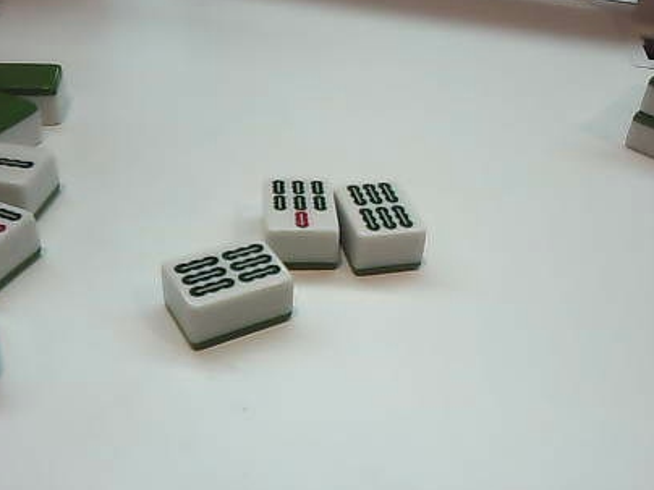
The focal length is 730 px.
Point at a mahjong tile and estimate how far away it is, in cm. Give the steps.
Position in the image: (225, 293)
Opposite edges: (169, 309), (289, 275)
Apparent size = √((289 - 169)² + (309 - 275)²) = 125 px
Physical size ≈ 4.9 cm
Distance = focal length × physical size / apparent size = 730 × 4.9 / 125 = 28.6 cm
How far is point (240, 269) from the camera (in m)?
0.300
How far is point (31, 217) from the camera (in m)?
0.324
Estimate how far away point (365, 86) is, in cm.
50.8
